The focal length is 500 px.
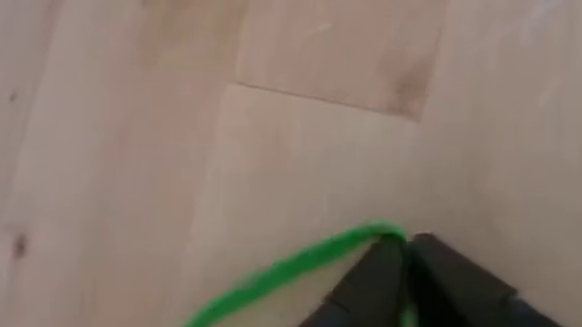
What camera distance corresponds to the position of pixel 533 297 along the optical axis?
0.318 ft

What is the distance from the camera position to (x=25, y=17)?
0.132m

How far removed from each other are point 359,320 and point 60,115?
0.305ft

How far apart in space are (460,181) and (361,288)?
0.132 ft

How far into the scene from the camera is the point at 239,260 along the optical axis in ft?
0.367

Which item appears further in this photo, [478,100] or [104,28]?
[104,28]

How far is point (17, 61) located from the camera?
131 millimetres

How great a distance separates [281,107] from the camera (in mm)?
115

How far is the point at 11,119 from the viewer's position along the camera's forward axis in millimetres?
129

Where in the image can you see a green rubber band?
[274, 286]

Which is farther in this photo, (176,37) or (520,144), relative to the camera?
(176,37)

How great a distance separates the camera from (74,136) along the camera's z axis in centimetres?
12.5

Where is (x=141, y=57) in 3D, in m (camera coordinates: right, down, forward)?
(-0.035, -0.025, 0.124)

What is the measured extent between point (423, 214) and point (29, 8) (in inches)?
4.25

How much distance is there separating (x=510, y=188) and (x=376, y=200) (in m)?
0.029

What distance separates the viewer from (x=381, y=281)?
3.12 inches

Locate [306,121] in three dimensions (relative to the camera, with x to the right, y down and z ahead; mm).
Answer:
(4, -9, 113)
